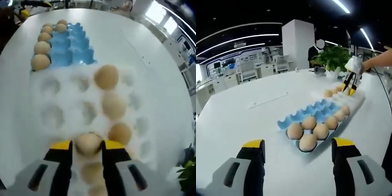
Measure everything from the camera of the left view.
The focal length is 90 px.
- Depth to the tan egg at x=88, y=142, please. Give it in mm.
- Maybe 98 millimetres.
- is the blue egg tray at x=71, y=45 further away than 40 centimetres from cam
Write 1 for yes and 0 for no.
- 0
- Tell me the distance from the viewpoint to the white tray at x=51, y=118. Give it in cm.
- 11.5 centimetres.
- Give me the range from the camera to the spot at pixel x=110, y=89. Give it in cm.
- Depth: 14.9 centimetres.
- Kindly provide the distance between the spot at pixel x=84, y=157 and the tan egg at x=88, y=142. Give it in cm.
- Around 3.3 centimetres, point to point.
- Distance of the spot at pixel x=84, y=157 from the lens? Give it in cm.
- Estimated at 10.3 centimetres.
